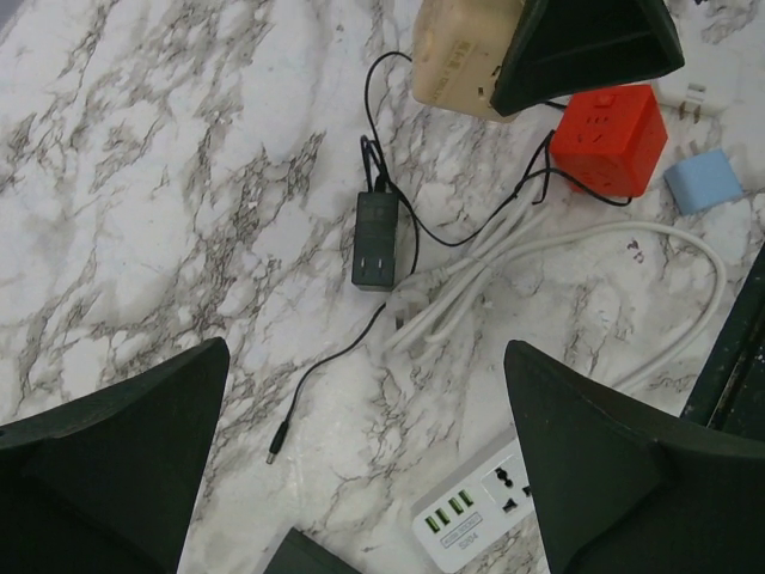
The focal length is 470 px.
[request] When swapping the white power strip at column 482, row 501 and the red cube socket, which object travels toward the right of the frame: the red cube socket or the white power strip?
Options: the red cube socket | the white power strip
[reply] the white power strip
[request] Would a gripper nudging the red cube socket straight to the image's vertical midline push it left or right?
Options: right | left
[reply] left
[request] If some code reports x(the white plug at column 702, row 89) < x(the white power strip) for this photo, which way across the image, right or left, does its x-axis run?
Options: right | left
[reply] left
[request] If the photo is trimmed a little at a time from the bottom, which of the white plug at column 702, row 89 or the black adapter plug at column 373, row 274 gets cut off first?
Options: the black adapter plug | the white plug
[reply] the black adapter plug
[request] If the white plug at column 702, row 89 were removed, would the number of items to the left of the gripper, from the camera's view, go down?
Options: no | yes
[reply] no
